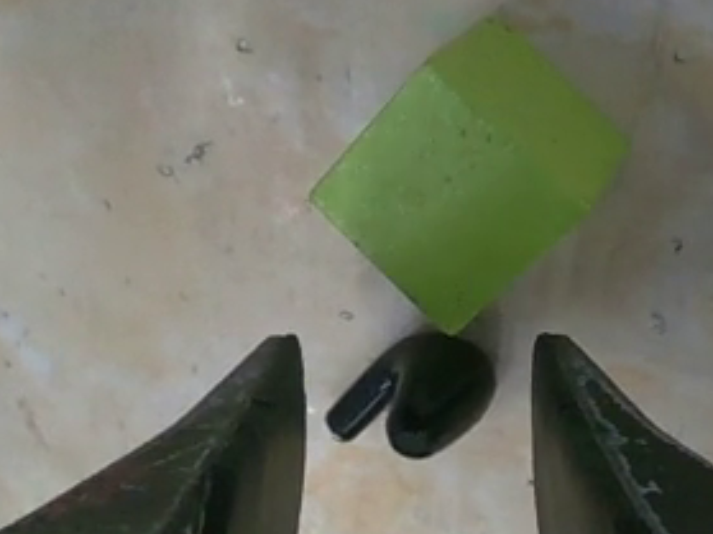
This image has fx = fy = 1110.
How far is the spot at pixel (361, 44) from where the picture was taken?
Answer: 6 in
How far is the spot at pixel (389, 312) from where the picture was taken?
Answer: 7 in
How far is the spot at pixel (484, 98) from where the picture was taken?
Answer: 5 in
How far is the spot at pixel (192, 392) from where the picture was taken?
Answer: 8 in
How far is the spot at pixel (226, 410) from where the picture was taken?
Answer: 4 in
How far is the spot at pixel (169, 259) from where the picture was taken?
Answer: 7 in
